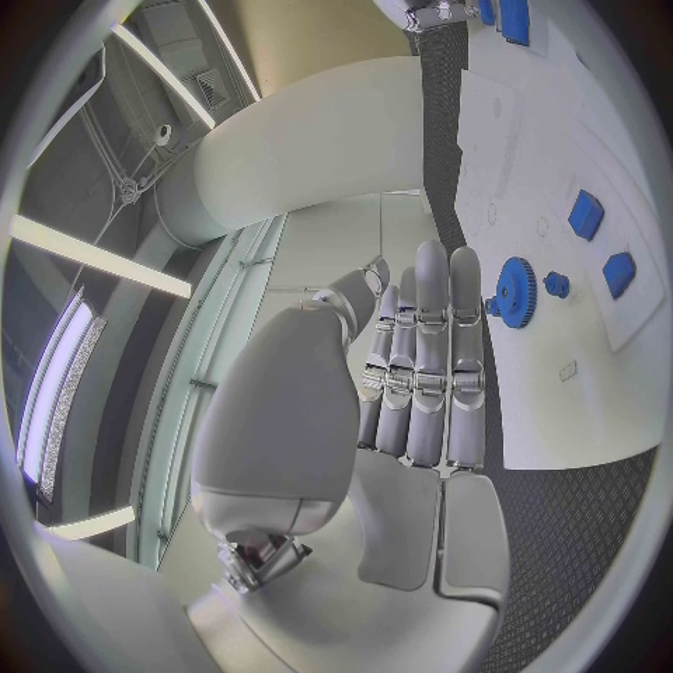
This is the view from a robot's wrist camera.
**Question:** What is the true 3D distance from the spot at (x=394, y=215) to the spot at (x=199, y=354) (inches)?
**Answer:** My estimate is 74.8 in.

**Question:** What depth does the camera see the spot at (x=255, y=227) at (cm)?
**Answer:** The spot at (x=255, y=227) sits about 211.1 cm away.

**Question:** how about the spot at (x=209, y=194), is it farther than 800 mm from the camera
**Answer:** yes

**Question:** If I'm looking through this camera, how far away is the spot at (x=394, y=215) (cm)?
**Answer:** It's 140.4 cm away.

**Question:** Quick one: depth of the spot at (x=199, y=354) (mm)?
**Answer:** Maybe 1408 mm.

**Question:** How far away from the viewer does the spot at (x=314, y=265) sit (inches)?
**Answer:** The depth is 54.0 in.

